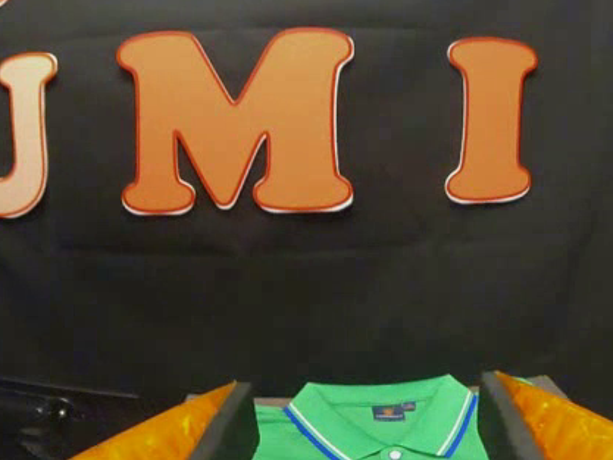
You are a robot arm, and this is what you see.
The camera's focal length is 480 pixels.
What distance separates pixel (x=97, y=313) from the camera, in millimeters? 809
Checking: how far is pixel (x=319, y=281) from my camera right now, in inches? 32.2
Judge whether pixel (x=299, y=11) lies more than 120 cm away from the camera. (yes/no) no
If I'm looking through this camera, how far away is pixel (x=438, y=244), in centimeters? 81.4
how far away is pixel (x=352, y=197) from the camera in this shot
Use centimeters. 78.4
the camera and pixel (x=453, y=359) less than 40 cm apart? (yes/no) no
